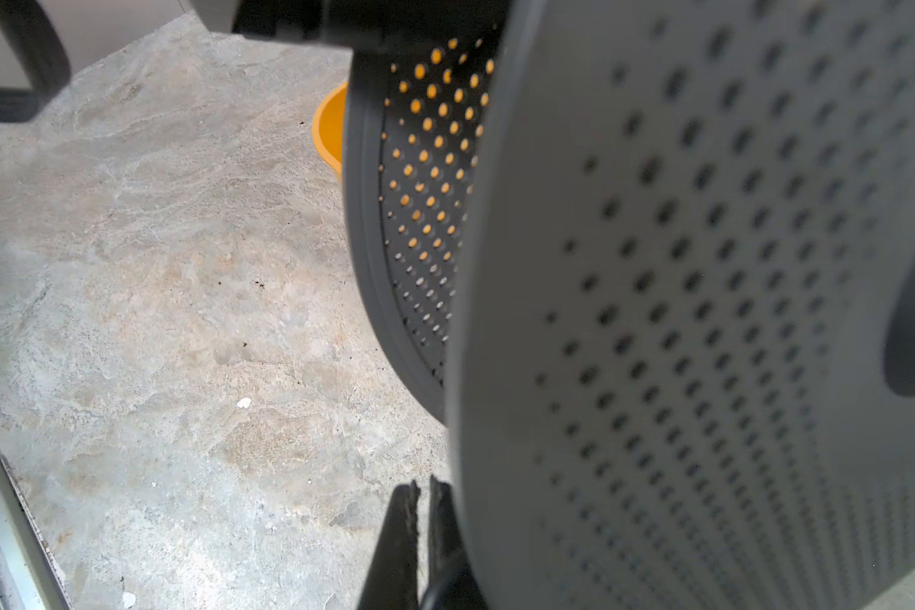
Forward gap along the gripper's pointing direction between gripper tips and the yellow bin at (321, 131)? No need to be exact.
27 cm.
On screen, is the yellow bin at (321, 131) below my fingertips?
No.
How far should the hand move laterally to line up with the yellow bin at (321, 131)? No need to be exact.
Left 7 cm.
